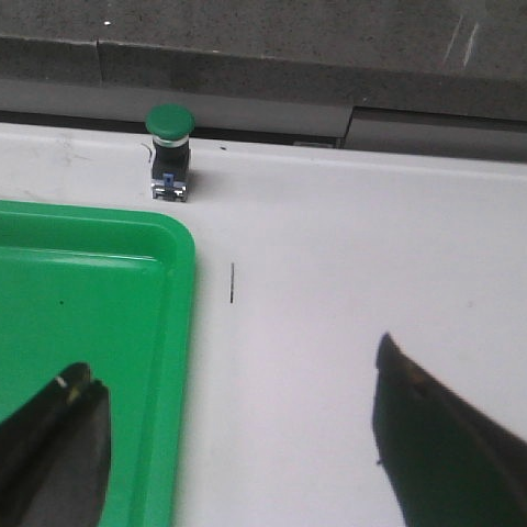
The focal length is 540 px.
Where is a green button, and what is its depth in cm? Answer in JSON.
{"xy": [170, 121], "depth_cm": 41.7}
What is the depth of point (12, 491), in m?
0.072
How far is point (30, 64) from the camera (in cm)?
45.9
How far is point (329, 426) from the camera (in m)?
0.354
